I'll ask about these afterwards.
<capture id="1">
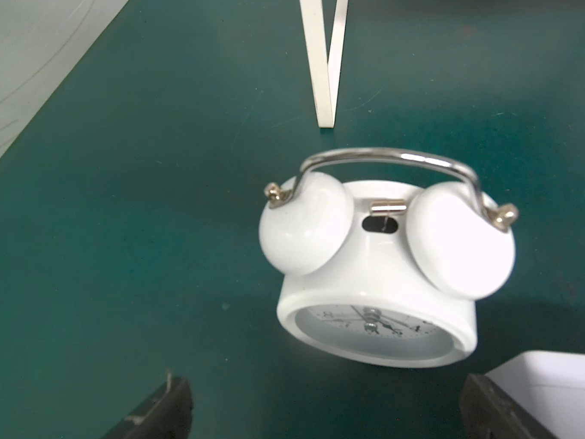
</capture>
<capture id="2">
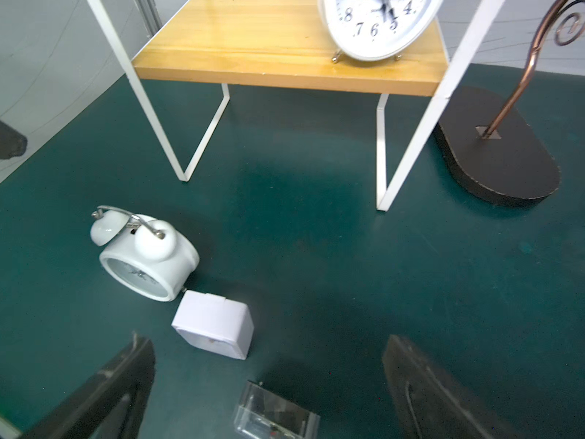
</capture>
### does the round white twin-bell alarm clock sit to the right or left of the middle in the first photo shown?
right

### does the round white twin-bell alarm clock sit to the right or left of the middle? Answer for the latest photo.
left

